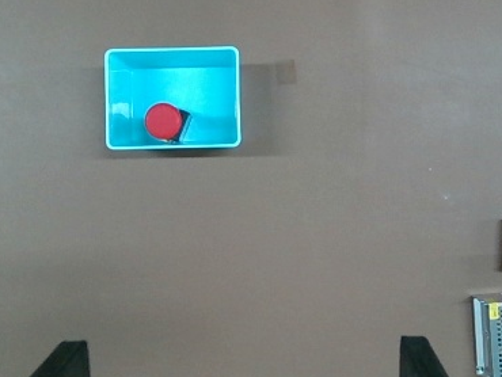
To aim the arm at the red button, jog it 4.5 inches left and 2.4 inches up.
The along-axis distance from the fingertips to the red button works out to 15.5 inches.
